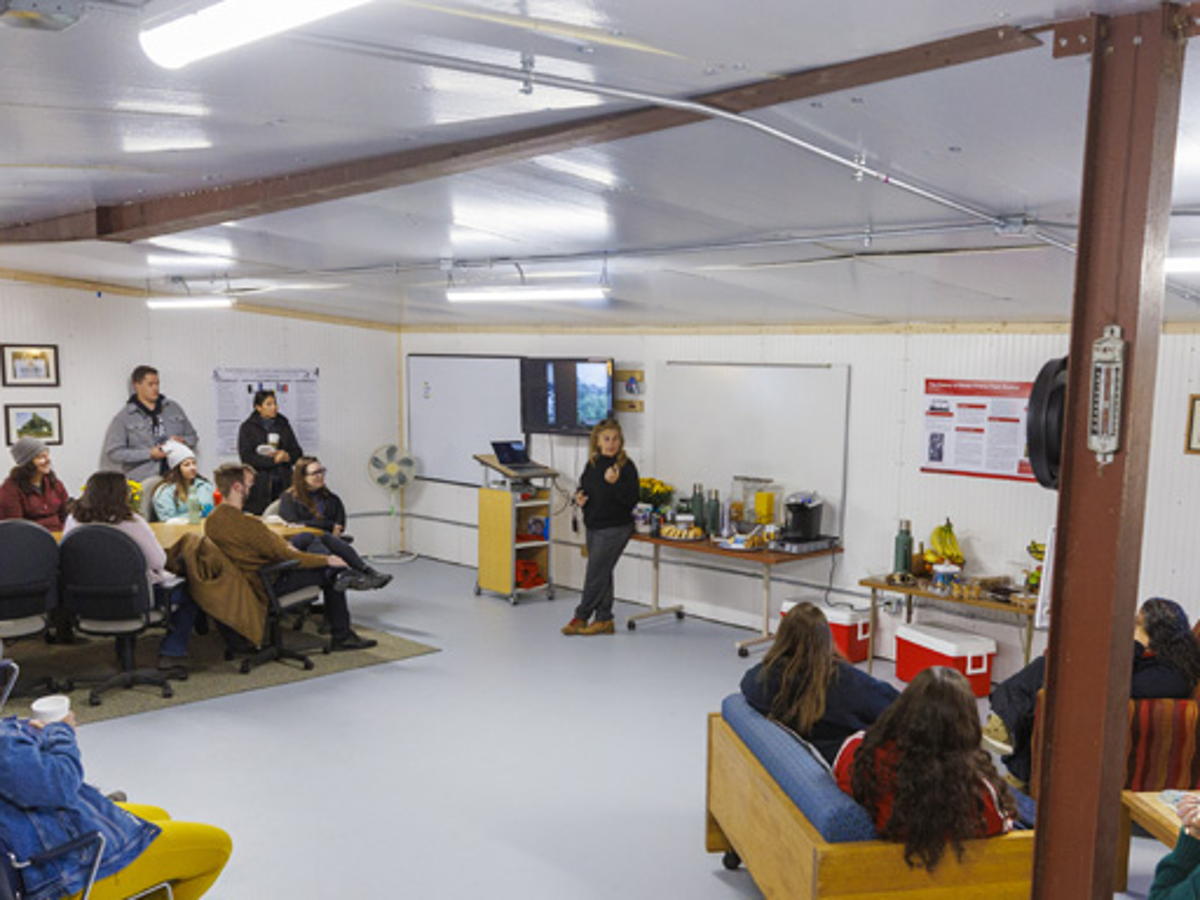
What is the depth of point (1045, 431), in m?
2.40
